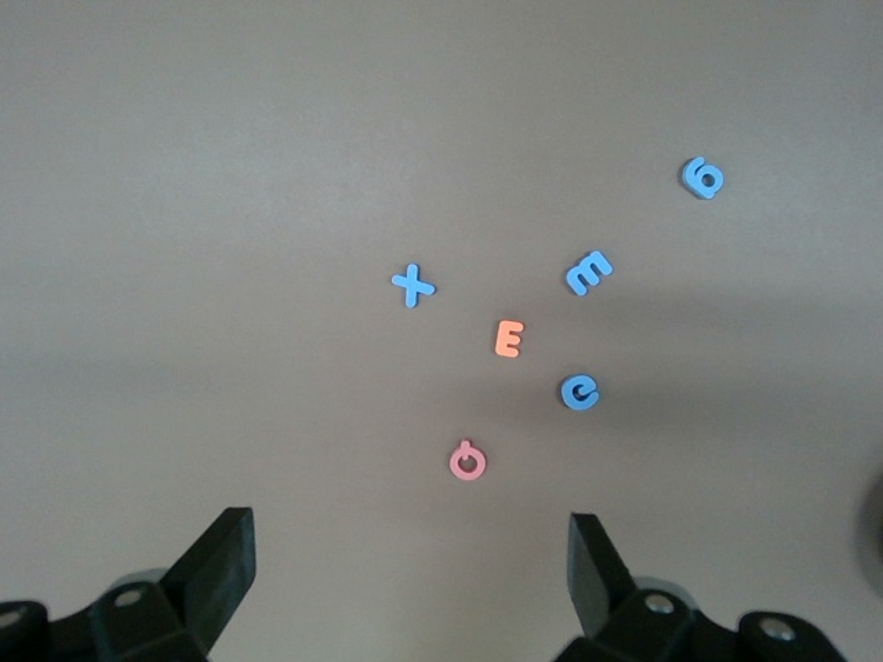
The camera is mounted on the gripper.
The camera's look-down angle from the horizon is 79 deg.
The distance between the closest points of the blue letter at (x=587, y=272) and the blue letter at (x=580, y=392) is 2.8 inches.
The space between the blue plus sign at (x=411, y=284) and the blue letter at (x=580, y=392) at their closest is 5.6 inches.
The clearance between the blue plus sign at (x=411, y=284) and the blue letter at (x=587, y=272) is 4.5 inches.
